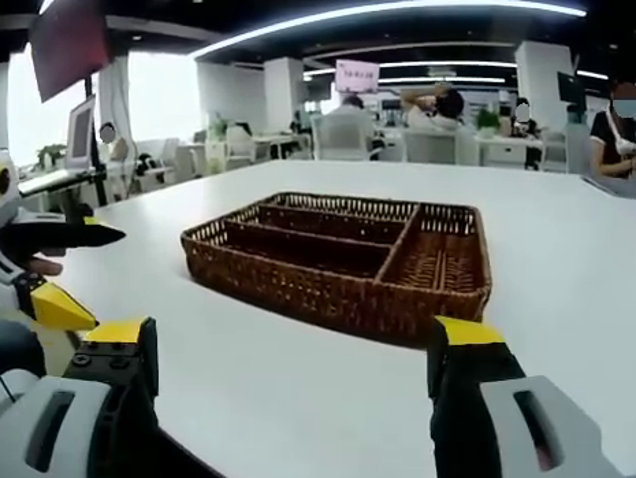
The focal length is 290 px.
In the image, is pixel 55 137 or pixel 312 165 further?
pixel 55 137

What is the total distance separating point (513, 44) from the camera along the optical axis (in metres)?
3.046

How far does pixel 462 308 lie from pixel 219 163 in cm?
425.1

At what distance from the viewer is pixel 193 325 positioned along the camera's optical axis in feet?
0.872

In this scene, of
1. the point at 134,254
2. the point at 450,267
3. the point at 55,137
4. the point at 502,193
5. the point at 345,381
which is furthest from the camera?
the point at 55,137

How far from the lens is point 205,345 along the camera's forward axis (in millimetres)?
239

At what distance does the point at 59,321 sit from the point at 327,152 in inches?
96.07

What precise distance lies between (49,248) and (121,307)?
10.9 centimetres

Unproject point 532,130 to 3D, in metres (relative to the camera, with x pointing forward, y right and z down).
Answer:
(2.524, 2.558, -1.120)

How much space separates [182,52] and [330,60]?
2935 millimetres

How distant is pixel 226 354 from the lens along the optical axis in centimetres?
23.2

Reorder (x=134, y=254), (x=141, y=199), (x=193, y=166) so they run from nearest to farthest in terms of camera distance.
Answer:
(x=134, y=254)
(x=141, y=199)
(x=193, y=166)

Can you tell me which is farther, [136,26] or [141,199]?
[136,26]

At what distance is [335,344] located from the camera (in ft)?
0.813

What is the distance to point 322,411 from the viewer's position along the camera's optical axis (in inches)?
7.02

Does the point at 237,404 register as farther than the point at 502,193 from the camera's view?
No

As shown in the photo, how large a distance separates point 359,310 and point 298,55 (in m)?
5.982

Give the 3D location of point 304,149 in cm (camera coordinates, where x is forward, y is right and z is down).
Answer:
(425.9, -19.6, -134.9)

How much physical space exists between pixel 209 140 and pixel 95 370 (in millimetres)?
4593

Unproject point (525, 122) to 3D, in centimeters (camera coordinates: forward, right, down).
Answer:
(259.0, 252.9, -124.3)

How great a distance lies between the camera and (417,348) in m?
0.234

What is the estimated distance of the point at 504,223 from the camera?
19.10 inches

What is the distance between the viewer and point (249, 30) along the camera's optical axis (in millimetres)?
3745
